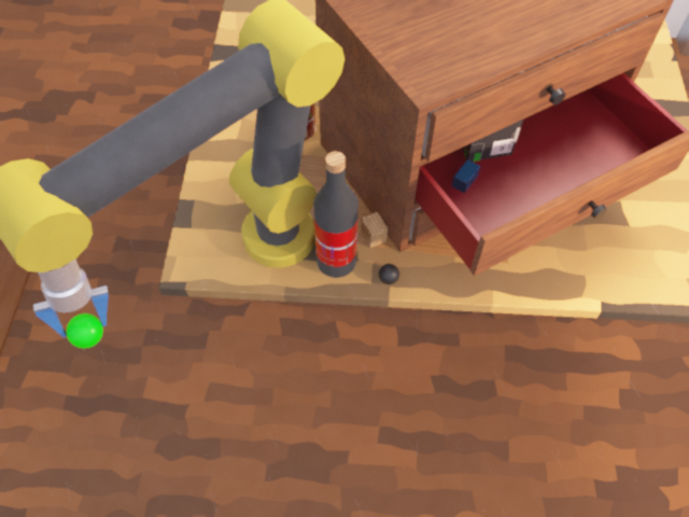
> What's the camera's distance to the ball at (x=84, y=331)? Answer in centimetres.
112.2 cm
> Does the camera see the point at (x=71, y=424) from a shorter distance than the bottle at (x=336, y=221)?
No
> the camera and the block at (x=465, y=176) more than 200 cm apart?
No
> How far is the point at (x=532, y=129) from me, looking through this camera? Answer in centimetres.
132.0 cm
> The ball at (x=84, y=331) from the bottle at (x=336, y=221), distance? Answer in centimetres.
44.6 cm
> How far is the point at (x=76, y=165) from where the picture was taken? Answer in centimetres.
93.4 cm
> How far into the scene is the point at (x=552, y=247), counting from the camera? Answer in centimetres.
135.2 cm
